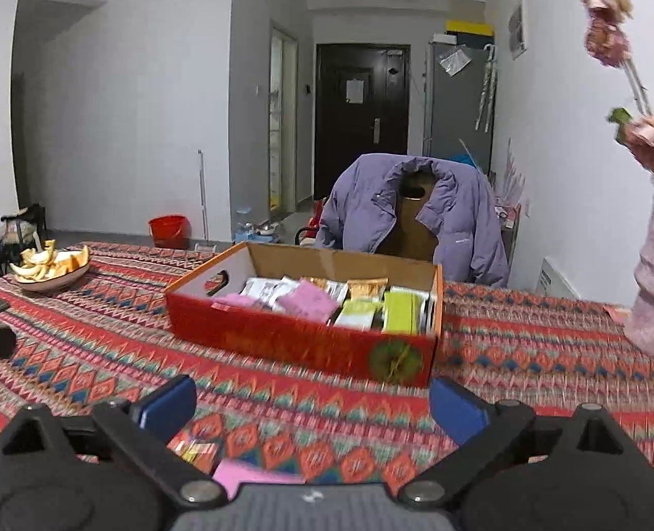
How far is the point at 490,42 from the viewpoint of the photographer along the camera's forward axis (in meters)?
2.43

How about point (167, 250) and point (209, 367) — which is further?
point (167, 250)

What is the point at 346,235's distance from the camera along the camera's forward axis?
132.4 cm

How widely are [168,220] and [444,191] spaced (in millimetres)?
2459

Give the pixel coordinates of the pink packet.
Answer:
(244, 474)

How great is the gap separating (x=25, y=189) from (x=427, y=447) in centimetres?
491.5

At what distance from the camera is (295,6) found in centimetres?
350.8

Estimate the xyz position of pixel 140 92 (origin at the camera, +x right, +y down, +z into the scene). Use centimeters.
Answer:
(-155.5, -149.0, 270.3)

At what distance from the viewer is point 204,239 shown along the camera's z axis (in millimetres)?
3039

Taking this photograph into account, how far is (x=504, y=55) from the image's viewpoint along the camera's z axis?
7.001ft

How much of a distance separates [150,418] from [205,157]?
2.98 m

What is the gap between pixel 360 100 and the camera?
441.6cm

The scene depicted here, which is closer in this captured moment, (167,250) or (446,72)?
(167,250)

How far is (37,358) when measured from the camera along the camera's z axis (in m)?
0.39

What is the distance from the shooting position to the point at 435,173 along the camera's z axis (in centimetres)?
115.3

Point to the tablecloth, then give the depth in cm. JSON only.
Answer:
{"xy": [544, 360], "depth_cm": 42.8}

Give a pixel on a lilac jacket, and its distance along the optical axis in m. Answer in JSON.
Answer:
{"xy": [464, 226], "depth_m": 1.149}

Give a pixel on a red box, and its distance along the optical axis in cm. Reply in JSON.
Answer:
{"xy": [307, 344], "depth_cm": 39.7}

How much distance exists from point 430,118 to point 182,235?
2180mm

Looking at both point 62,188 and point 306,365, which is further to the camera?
point 62,188

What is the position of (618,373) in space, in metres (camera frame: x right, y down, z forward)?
(0.397, 0.137, 0.388)
